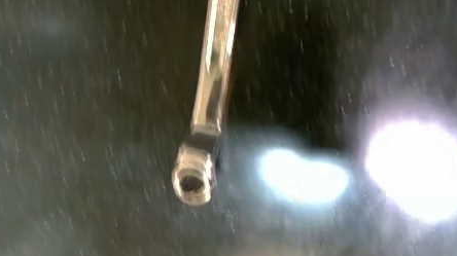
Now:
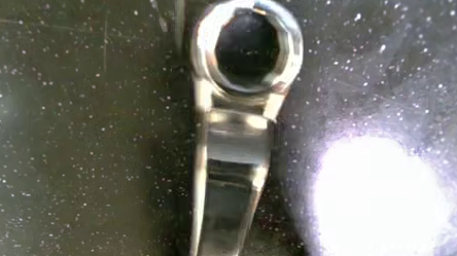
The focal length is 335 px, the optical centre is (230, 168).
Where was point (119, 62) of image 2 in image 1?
out of view
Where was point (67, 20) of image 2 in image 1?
out of view
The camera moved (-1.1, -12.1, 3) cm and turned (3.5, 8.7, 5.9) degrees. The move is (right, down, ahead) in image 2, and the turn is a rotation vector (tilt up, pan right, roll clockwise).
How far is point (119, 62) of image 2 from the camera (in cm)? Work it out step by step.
Same point in image 1: out of view, so can't triangulate
Depth: about 8.0 cm
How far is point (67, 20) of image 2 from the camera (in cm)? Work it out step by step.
Same point in image 1: out of view, so can't triangulate
Depth: about 7.8 cm
